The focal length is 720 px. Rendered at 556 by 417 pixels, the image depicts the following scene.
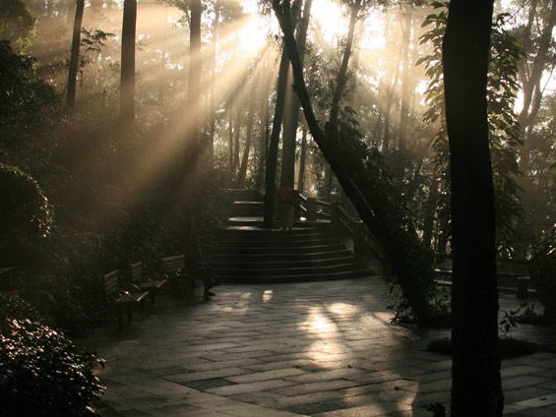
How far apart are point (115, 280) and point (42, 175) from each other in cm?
279

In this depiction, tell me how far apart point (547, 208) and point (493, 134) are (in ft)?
50.6

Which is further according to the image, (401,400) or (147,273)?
(147,273)

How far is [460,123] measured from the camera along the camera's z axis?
4540mm

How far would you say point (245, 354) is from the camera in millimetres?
9130

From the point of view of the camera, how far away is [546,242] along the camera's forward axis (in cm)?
1175

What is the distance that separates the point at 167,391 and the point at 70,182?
26.0 ft

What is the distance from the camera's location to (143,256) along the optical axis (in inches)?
609

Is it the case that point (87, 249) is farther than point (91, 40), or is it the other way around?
point (91, 40)

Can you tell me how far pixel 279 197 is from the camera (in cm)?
2391

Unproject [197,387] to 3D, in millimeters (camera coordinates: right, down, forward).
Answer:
(-826, 1823, 7327)

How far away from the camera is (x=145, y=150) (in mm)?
17961

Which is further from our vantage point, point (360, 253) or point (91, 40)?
point (360, 253)

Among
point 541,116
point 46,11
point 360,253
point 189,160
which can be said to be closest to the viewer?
point 189,160

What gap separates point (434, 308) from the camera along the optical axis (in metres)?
11.8

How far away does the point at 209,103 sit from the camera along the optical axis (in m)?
39.5

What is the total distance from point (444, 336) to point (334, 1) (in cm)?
2033

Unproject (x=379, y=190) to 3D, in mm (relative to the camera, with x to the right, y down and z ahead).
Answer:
(1667, -300, 11897)

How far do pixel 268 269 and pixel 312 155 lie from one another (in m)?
33.0

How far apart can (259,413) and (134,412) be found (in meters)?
1.08

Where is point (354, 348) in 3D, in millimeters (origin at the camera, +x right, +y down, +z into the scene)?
(1043, 1912, 9833)

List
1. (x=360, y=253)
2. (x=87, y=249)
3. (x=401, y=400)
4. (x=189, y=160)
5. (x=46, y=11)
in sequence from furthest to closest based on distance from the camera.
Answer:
(x=46, y=11), (x=360, y=253), (x=189, y=160), (x=87, y=249), (x=401, y=400)

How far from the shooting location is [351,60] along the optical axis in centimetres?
3563
